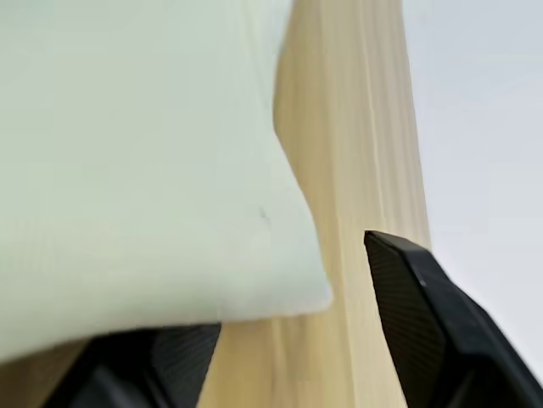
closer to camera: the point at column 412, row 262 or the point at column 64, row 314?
the point at column 412, row 262

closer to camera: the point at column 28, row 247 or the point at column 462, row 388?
the point at column 462, row 388

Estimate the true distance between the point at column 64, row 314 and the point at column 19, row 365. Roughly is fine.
25 mm

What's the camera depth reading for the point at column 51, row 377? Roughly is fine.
97 mm

